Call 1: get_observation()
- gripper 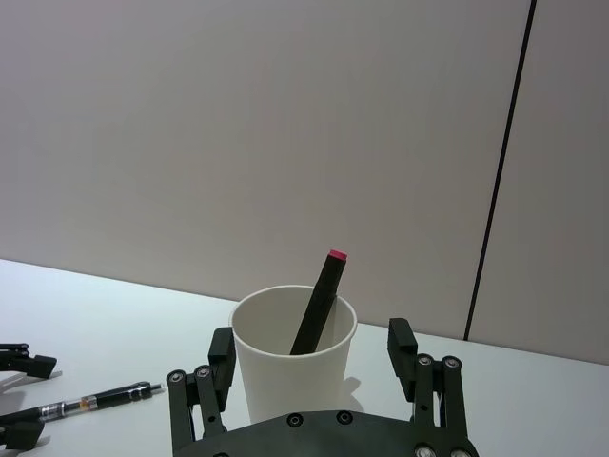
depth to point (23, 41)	44cm
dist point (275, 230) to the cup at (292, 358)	23cm
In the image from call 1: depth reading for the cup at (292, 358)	22cm
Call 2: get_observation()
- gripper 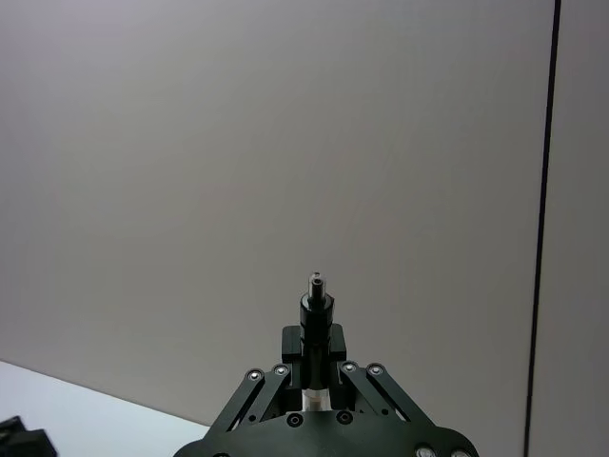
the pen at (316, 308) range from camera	13cm
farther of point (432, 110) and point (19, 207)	point (19, 207)
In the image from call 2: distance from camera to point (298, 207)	41cm
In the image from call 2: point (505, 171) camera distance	32cm
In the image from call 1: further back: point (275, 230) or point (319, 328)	point (275, 230)
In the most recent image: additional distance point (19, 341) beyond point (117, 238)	15cm
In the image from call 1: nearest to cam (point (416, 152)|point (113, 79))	point (416, 152)
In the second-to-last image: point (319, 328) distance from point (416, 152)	20cm
